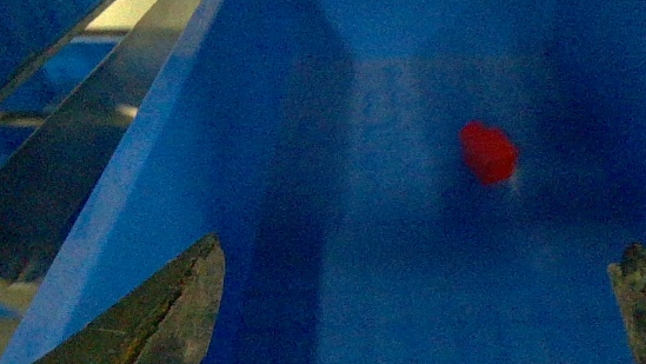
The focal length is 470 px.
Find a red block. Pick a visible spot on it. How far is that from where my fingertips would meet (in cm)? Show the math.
Where the fingertips would meet: pixel (417, 252), depth: about 10.1 cm
Red block: pixel (488, 152), depth: about 42.2 cm
Forward = object depth - fingertip depth = 42.2 - 10.1 = 32.1 cm
Right of the fingertips: about 9.2 cm
Down from the fingertips: about -1.6 cm
Straight-line distance = sqrt(forward^2 + right^2 + down^2) = sqrt(32.1^2 + 9.2^2 + (-1.6)^2) = 33.4 cm
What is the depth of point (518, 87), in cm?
54.7
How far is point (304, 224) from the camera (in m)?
0.410
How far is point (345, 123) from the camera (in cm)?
50.8
